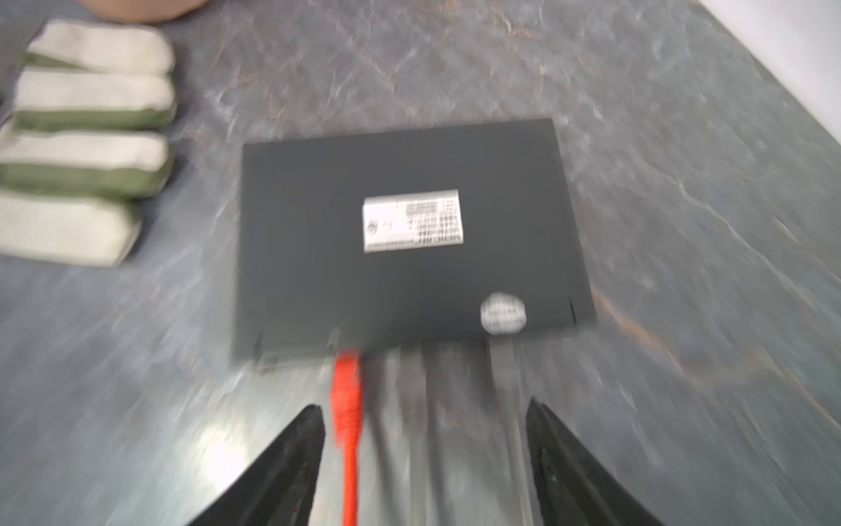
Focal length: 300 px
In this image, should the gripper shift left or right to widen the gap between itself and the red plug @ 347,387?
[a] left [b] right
b

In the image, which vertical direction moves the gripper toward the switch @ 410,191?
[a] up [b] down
a

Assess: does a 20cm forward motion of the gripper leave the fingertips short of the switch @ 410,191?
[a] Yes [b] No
b

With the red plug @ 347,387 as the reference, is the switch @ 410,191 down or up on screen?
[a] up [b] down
a

